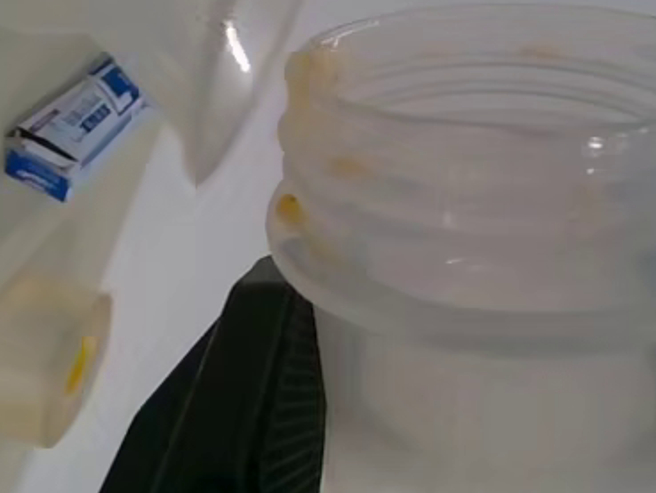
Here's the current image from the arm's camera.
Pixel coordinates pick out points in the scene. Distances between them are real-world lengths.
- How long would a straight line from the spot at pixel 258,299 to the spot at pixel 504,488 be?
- 36 millimetres
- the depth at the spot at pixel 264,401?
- 65 millimetres
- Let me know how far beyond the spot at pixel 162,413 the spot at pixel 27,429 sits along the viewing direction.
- 415 millimetres
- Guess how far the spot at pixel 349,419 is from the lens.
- 82 millimetres
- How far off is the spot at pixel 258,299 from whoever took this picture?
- 77 millimetres
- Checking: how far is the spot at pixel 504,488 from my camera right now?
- 82 millimetres
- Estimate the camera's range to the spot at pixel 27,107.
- 417 millimetres
